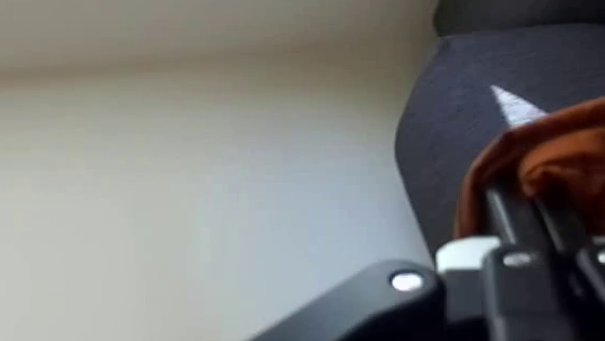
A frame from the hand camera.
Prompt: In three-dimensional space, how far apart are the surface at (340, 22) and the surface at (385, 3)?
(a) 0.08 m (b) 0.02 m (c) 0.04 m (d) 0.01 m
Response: a

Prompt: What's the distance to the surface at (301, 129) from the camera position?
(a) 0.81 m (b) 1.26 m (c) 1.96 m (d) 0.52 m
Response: b

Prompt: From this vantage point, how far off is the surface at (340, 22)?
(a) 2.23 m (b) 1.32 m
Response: b

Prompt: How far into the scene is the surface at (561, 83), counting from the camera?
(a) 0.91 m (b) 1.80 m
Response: a

